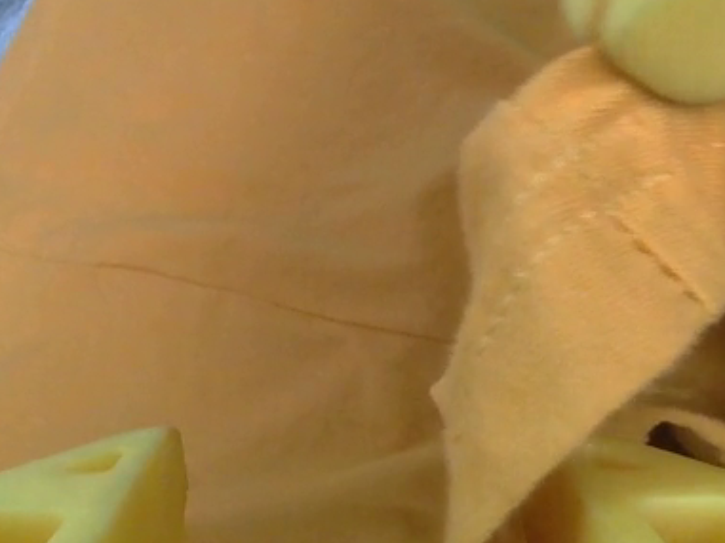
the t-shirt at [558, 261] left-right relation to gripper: Right.
